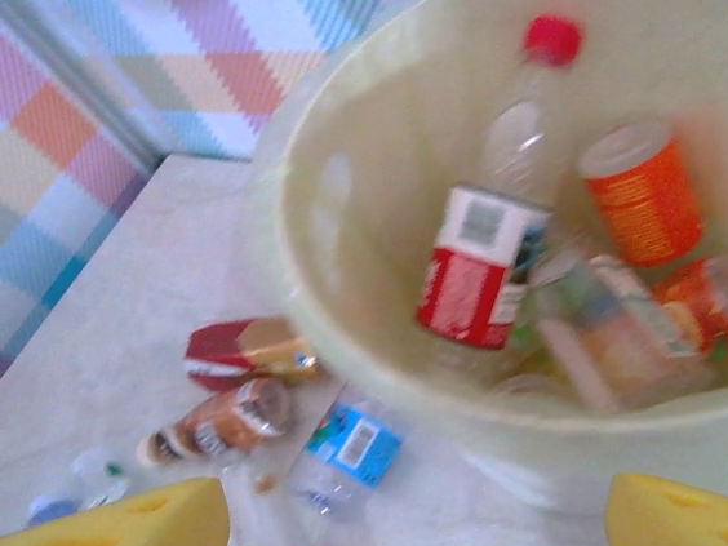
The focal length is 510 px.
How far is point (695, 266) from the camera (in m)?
0.299
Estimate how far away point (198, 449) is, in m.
0.481
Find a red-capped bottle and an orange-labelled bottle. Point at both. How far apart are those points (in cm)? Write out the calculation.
Red-capped bottle: pixel (484, 252), depth ≈ 29.2 cm
Orange-labelled bottle: pixel (643, 194), depth ≈ 30.9 cm
Gap across the image ≈ 10.7 cm
Depth gap = 30.9 - 29.2 = 1.7 cm
Total distance = √(gap across the image² + depth gap²) = √(10.7² + 1.7²) = 10.8 cm
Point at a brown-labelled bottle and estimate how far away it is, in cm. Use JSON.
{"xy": [221, 420], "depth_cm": 46.7}
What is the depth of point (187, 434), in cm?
48.0
